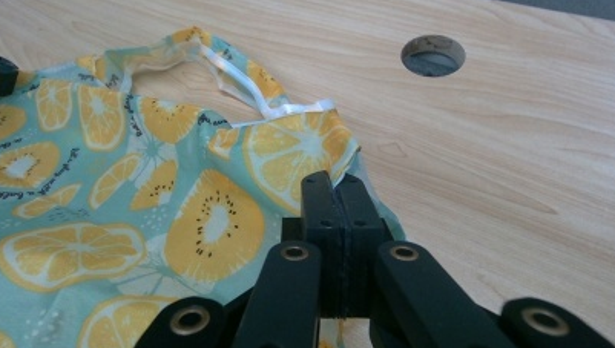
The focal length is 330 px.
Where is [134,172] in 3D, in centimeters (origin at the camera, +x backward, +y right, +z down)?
(-24.1, -12.7, -0.1)

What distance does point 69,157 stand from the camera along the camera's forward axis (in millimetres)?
253

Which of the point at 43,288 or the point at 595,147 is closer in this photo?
the point at 43,288

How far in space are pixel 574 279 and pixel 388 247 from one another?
0.544ft

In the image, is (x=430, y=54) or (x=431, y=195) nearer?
(x=431, y=195)

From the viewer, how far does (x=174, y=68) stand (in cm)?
31.4

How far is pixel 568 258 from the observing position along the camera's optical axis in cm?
18.2

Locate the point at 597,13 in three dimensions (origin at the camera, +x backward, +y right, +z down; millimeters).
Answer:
(-283, 241, -134)

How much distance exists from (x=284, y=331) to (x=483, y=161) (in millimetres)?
208

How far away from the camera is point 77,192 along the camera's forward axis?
0.242 meters

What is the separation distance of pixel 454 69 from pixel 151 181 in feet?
0.804

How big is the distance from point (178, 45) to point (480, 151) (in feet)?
0.862

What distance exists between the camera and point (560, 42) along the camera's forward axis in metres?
0.259

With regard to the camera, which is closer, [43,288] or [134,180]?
[43,288]

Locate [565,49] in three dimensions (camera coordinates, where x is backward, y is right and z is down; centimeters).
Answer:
(-25.5, 19.4, -9.4)

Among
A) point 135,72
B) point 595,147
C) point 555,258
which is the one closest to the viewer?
point 555,258

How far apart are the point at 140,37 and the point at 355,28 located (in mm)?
224

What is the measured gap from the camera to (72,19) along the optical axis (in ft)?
1.270

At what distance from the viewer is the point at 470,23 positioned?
11.19 inches

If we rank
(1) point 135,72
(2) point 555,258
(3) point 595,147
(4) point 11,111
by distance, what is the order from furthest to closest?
(1) point 135,72, (4) point 11,111, (3) point 595,147, (2) point 555,258

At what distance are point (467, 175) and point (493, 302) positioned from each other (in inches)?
3.06

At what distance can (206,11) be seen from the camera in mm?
353

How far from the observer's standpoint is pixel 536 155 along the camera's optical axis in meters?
0.215
